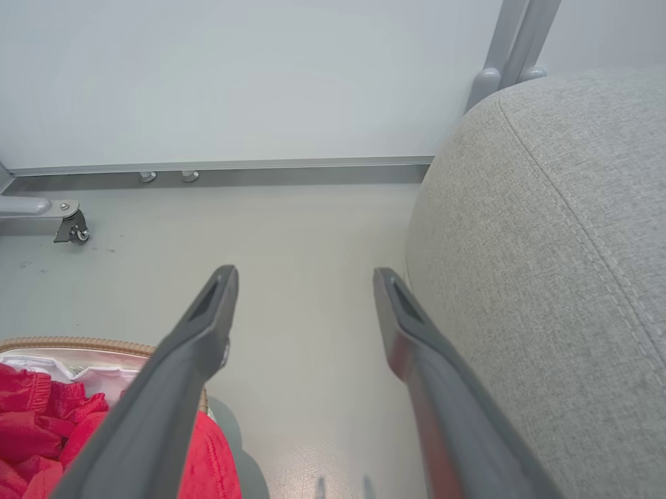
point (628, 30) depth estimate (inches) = 20.1
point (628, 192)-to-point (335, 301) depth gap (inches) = 13.5
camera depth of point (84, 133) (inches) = 23.3
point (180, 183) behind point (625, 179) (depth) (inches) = 20.7
